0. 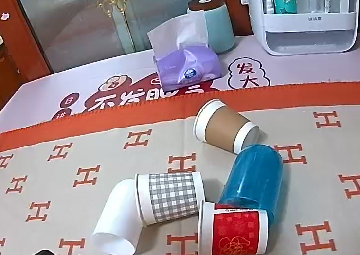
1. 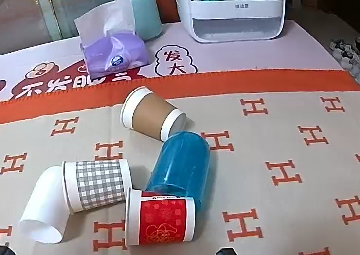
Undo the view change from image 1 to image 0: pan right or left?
right
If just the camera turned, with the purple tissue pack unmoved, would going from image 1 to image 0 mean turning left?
yes
